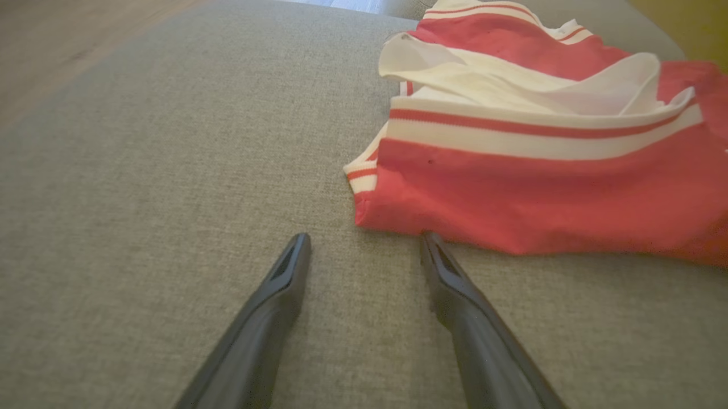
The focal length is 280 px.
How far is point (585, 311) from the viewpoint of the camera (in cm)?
9.8

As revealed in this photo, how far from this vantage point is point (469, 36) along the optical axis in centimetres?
21.0

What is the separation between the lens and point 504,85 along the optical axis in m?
0.130

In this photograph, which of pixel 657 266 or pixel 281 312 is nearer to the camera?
pixel 281 312

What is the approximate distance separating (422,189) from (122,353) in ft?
0.367

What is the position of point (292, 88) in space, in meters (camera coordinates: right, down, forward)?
(-0.041, -0.074, 0.160)

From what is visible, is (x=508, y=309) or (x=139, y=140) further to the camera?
(x=139, y=140)

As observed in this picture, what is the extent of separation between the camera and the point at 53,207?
10.6cm

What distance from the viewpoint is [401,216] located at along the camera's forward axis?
10.4 cm

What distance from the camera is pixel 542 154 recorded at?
99 mm

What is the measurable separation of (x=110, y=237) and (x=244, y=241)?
0.050 m

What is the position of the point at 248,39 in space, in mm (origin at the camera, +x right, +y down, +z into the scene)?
(-85, -130, 200)

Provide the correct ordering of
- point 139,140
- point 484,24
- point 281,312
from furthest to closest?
point 484,24
point 139,140
point 281,312

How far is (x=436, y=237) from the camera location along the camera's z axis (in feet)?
0.325

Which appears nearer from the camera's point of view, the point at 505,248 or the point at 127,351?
the point at 127,351

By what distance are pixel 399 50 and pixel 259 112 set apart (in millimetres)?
79

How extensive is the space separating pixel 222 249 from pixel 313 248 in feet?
0.105

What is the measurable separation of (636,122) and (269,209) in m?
0.140

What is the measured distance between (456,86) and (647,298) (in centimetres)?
11.8

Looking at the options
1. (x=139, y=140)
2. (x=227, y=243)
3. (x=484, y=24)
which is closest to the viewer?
(x=227, y=243)

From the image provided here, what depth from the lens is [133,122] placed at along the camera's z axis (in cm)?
13.7

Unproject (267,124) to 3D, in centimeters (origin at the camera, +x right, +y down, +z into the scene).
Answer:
(-4.9, -4.7, 14.0)

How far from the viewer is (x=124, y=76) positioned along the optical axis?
16.6cm
